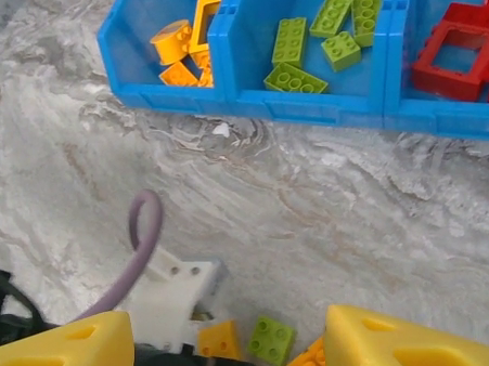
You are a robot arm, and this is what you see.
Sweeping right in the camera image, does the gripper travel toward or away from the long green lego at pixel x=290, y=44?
toward

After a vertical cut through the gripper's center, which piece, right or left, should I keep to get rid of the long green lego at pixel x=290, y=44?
left

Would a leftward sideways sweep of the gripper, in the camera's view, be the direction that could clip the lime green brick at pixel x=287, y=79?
no

